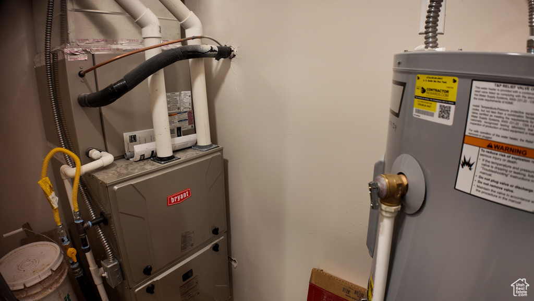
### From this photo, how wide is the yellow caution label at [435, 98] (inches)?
approx. 3.6in

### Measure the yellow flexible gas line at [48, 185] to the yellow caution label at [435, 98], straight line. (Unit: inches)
approx. 53.3in

